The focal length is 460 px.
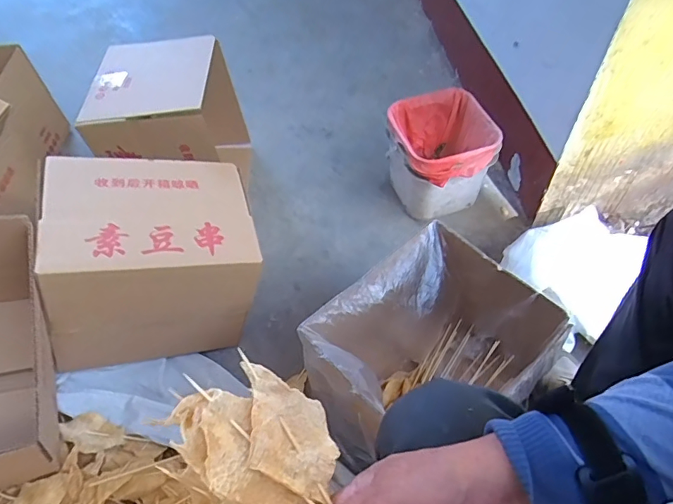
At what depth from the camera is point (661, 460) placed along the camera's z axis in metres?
0.261

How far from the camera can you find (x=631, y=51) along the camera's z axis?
0.679 m

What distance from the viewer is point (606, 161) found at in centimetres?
86.8

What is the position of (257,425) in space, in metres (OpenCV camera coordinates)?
(-0.052, 0.116, 0.310)

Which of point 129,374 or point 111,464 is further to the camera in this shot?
point 129,374

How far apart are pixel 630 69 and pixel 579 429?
2.195 feet

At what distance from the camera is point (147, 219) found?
2.328 feet

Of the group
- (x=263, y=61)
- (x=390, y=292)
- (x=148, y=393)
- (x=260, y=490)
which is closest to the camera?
(x=260, y=490)

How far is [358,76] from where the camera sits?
1425mm

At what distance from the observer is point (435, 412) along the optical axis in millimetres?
345

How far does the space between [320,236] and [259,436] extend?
772 millimetres

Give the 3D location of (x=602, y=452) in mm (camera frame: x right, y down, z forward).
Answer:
(162, 122, 269)

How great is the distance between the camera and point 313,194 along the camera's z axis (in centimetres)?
115.2

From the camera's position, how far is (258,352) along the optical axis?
867 millimetres

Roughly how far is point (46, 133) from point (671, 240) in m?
1.354

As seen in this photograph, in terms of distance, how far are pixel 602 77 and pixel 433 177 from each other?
0.328 meters

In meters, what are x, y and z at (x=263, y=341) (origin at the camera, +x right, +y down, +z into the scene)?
(-0.136, 0.170, 0.880)

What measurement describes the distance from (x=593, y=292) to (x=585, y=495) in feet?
2.160

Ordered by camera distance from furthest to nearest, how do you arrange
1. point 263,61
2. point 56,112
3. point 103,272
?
point 263,61
point 56,112
point 103,272

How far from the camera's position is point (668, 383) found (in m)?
0.279

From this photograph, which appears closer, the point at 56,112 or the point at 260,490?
the point at 260,490

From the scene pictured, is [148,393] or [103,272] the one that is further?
[148,393]

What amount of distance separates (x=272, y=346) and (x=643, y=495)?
680 millimetres
